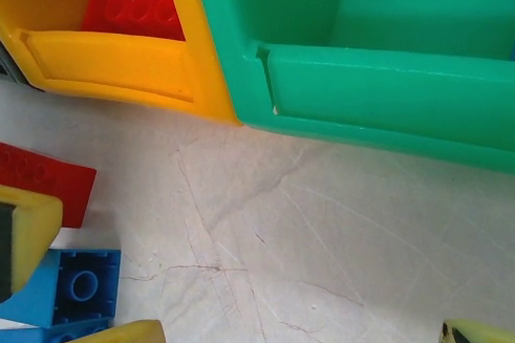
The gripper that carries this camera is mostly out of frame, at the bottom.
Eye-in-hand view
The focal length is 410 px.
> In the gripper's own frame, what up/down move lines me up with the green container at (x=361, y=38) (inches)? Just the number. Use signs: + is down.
-2.1
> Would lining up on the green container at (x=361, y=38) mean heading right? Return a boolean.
true
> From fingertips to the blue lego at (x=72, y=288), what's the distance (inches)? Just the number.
5.1
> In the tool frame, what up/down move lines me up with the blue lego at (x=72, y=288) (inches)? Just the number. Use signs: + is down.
1.8
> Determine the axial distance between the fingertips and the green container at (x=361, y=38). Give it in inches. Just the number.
3.6
